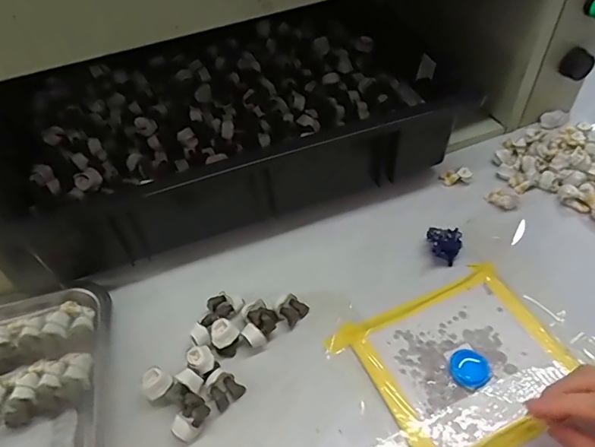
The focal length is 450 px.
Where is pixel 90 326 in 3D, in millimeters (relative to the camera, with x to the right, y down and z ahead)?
(-177, 88, 390)

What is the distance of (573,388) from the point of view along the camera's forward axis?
0.956 feet

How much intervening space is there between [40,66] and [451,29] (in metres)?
0.408

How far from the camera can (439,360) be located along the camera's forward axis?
1.199 feet

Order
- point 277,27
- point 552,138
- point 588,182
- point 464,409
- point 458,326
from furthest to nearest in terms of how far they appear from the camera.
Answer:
point 277,27 → point 552,138 → point 588,182 → point 458,326 → point 464,409

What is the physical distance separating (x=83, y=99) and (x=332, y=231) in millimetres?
322

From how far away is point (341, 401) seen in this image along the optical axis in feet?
1.177

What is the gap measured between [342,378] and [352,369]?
0.035 feet

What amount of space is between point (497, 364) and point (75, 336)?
0.348m

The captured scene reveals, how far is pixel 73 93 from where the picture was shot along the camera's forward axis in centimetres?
52.1

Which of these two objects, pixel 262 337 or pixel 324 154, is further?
pixel 324 154

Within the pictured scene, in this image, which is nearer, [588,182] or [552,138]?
[588,182]

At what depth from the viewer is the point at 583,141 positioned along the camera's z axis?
0.510 m

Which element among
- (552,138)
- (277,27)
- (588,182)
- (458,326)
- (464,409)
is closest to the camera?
(464,409)

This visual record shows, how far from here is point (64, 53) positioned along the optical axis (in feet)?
1.030

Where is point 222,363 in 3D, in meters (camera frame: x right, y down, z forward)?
(-0.062, 0.117, 0.380)

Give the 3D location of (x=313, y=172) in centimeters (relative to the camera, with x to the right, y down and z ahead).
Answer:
(1.6, -5.4, 48.1)

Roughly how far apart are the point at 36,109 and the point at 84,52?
0.241 meters

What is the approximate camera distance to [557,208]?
18.48 inches

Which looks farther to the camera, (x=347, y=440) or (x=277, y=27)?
(x=277, y=27)

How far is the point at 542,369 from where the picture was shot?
353 mm

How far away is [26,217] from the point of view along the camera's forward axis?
0.403 meters

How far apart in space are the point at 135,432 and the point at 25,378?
0.102 m
